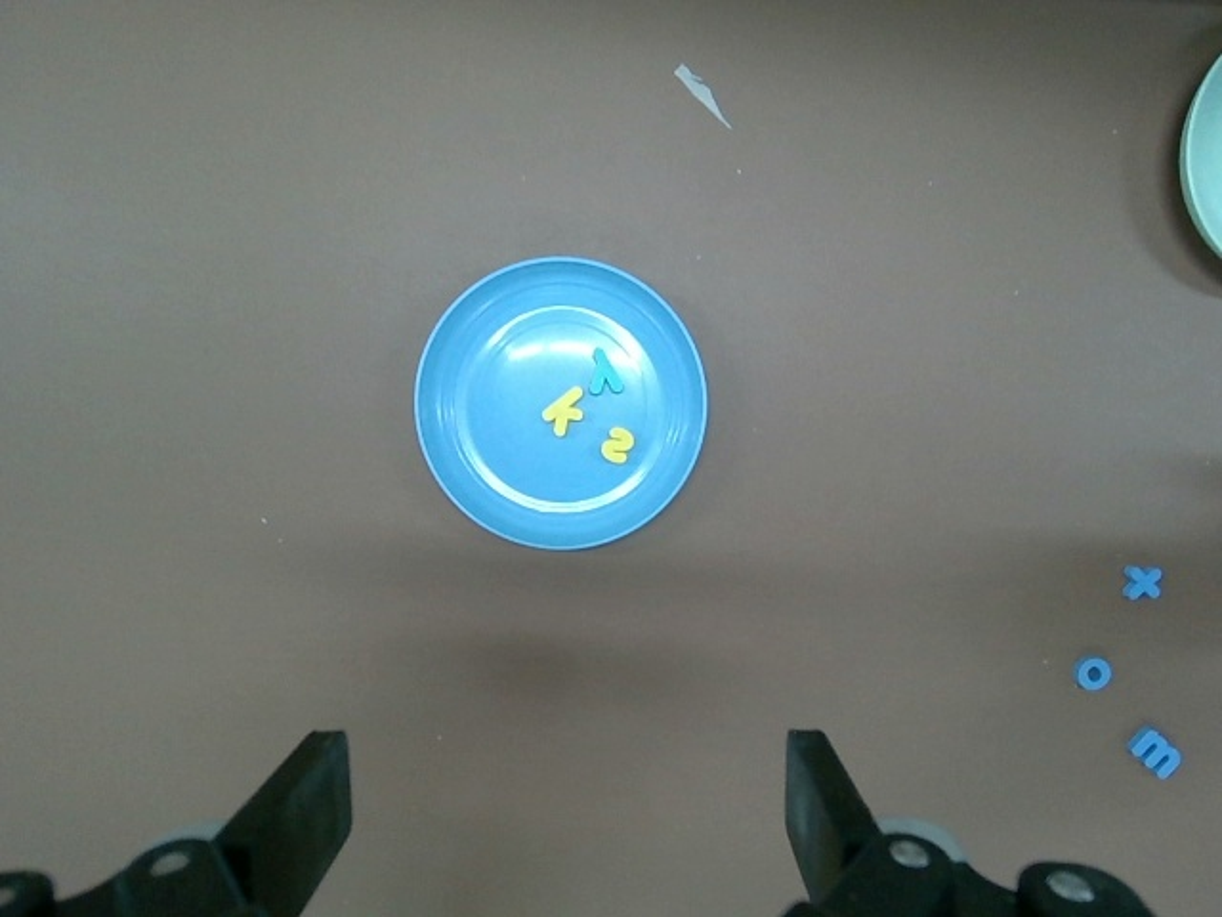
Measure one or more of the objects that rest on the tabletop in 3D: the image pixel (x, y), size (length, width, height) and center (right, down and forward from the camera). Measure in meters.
1. blue plate: [560, 404]; [0.195, 0.194, 0.019]; [-0.033, -0.037, 0.519] m

